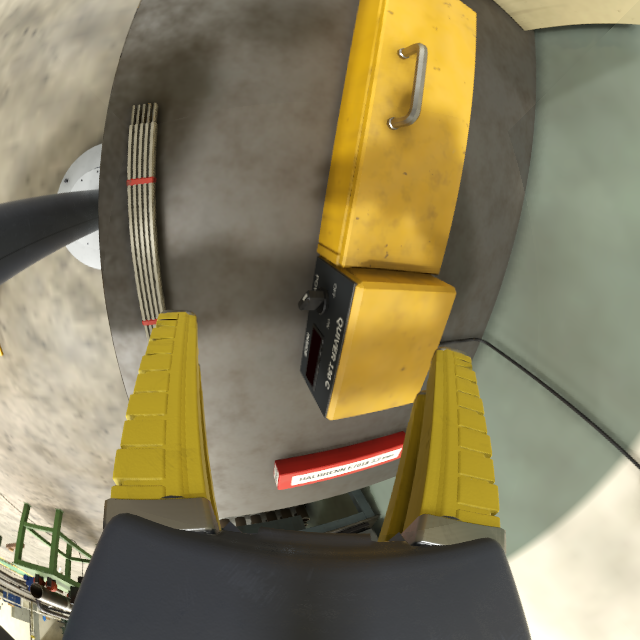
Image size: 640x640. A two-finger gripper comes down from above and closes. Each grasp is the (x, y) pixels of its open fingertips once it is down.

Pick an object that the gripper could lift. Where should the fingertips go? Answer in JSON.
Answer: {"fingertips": [[378, 101], [419, 121]]}

